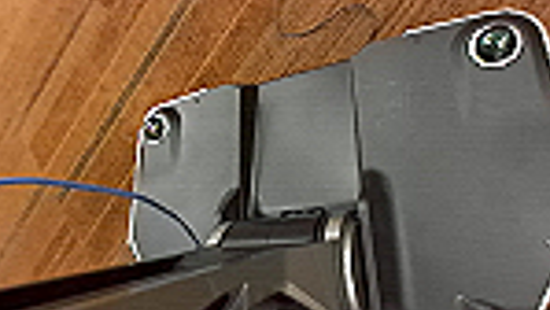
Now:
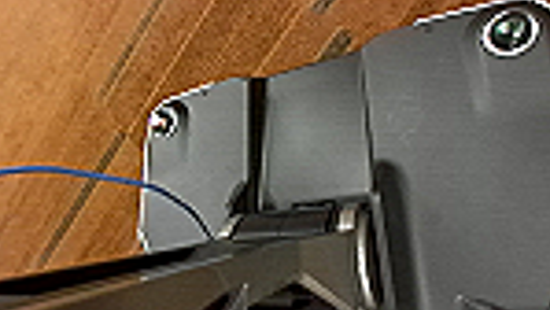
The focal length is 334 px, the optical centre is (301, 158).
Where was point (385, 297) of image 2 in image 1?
[371, 304]
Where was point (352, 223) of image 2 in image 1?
[339, 230]
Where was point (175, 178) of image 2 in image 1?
[165, 186]
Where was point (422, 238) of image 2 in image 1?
[409, 245]
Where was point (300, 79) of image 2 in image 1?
[291, 86]
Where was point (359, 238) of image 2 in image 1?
[346, 245]
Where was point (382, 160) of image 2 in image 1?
[370, 168]
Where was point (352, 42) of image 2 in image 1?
[340, 51]
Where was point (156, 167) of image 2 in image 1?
[148, 175]
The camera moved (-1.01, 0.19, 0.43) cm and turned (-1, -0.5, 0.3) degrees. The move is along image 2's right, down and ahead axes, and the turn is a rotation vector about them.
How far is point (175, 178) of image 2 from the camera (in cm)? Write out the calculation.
Same point in image 1: (165, 186)
Lens distortion: small
Without the rotation = (165, 186) rotated by (1, 0.5, -0.3) degrees = (169, 181)
Parallax in x = 169 − 175 = -6 px, too small to triangulate
Estimated depth ≈ 57.8 cm
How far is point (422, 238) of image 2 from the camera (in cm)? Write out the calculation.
Same point in image 1: (409, 245)
Lens distortion: small
Without the rotation = (409, 245) rotated by (1, 0.5, -0.3) degrees = (412, 238)
Parallax in x = 412 − 422 = -10 px
Pixels from centre = 412 − 301 = 111 px
Depth = (focal length × move right − pixels from centre × move ahead) / parallax = (334 × (-1.01) − 111 × 0.43) / (-10) = (-337.34 − 47.73) / (-10) = -385.07 / (-10) = 38.5 cm
